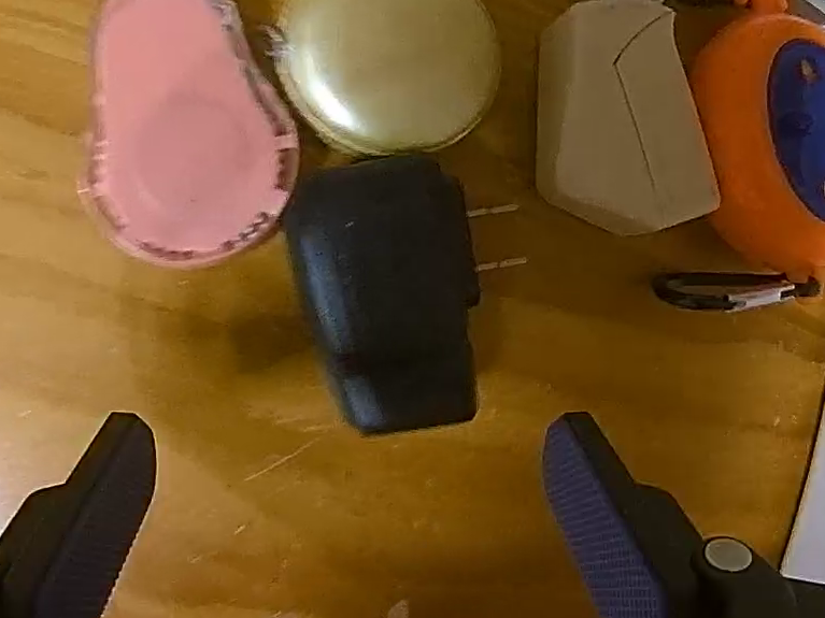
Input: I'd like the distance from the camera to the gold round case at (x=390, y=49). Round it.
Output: 15 centimeters
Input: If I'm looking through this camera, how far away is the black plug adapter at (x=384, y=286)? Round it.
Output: 14 centimeters
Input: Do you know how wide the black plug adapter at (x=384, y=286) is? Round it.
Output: 4 centimeters
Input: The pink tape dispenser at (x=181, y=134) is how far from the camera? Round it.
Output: 14 centimeters
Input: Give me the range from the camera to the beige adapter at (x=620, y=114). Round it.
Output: 15 centimeters
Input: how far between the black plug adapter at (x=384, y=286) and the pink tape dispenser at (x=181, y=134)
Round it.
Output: 5 centimeters
